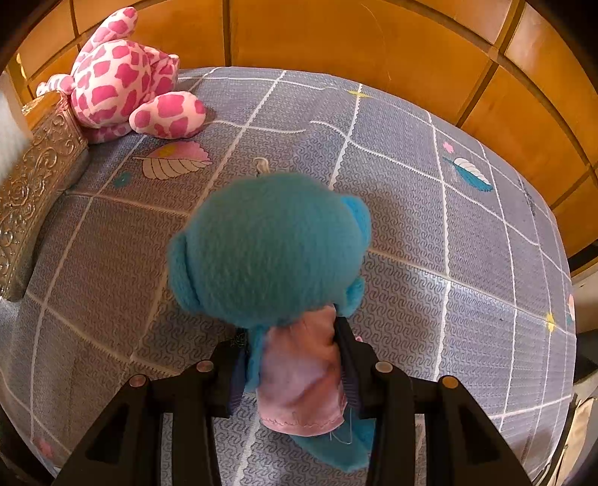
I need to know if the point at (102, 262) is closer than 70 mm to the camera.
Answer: No
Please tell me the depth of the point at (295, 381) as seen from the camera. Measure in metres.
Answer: Around 0.079 m
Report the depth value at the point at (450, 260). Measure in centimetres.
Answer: Around 15.3 cm
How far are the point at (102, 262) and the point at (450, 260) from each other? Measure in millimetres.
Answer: Around 259 mm
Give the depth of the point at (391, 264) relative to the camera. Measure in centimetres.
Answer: Around 14.4 cm
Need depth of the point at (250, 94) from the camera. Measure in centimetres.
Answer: Around 21.9 cm
